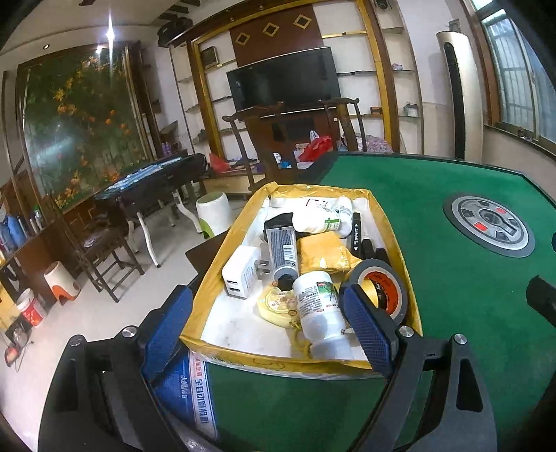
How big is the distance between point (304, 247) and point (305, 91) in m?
2.20

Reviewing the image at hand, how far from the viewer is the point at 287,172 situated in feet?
4.01

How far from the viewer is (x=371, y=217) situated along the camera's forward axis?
0.28 meters

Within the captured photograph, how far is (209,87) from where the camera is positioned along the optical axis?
2.32m

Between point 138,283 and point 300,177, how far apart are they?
152.1 cm

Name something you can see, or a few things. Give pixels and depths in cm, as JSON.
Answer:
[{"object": "shallow yellow-lined cardboard box", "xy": [220, 263], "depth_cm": 20.4}, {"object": "white plug-in charger block", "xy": [240, 271], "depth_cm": 18.9}, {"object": "green-printed label", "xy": [318, 309], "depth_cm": 13.7}, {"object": "orange core", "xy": [379, 289], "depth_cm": 14.6}, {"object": "crumpled yellow packet", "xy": [325, 256], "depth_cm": 20.2}, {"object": "flat round yellow tin", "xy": [276, 304], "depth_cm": 17.7}]

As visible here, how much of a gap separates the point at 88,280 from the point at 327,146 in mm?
2795

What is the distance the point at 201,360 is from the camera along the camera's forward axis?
6.19 inches

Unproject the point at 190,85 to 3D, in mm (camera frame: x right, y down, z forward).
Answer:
(-1047, -1974, 2330)

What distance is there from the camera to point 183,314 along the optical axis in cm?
9.3

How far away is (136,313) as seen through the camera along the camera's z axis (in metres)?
1.15

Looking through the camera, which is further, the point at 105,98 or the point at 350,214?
the point at 105,98

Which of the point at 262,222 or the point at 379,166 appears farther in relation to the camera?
the point at 379,166

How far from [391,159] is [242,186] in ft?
6.39

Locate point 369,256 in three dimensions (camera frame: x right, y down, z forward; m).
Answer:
(0.111, 0.029, 0.214)

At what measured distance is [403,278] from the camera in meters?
0.16

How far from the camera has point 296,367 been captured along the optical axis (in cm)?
11.5

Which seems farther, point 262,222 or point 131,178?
point 131,178
